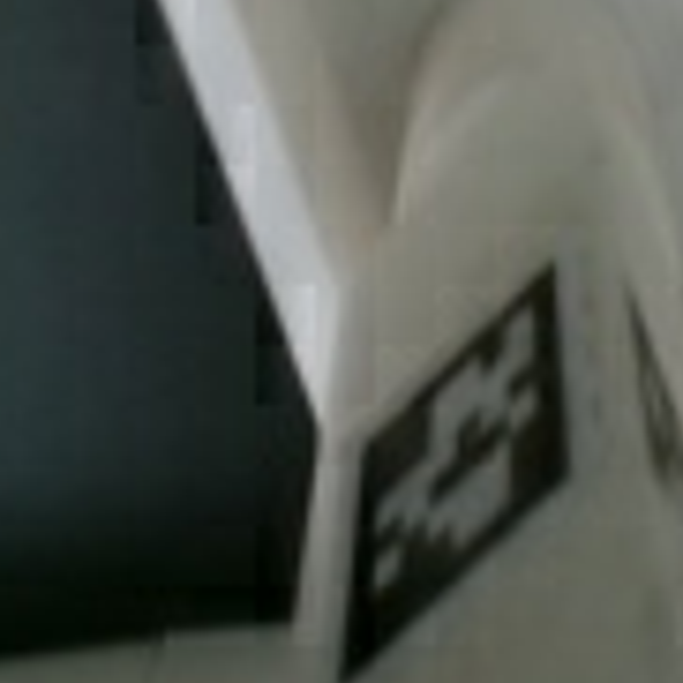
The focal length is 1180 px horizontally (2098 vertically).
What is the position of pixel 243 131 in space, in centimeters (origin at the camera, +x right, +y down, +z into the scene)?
(-1.0, -1.3, 12.9)

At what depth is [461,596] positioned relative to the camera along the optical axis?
0.081 m

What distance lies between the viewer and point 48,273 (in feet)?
0.550

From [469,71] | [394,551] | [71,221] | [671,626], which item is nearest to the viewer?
[671,626]

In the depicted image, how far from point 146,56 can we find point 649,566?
0.338 feet

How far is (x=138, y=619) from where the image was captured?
7.10 inches

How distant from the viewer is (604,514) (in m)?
0.075

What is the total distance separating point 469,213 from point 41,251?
76 mm

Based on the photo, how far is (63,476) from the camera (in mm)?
175

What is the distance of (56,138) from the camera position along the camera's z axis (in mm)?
162

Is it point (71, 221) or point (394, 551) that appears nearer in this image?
point (394, 551)

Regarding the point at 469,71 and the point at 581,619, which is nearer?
the point at 581,619

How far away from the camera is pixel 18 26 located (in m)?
0.159

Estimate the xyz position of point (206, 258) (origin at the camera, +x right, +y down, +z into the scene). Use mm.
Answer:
(-18, -6, 165)

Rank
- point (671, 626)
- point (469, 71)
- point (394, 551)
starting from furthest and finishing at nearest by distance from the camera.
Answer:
point (469, 71), point (394, 551), point (671, 626)

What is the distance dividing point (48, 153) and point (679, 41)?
0.274 feet

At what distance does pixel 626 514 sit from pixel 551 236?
1.14 inches

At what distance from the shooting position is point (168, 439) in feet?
0.565

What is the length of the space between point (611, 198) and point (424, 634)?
3.1 cm

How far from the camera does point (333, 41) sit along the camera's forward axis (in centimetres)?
15.3

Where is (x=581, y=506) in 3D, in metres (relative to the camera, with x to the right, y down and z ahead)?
(0.016, 0.006, 0.077)

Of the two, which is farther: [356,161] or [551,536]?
[356,161]
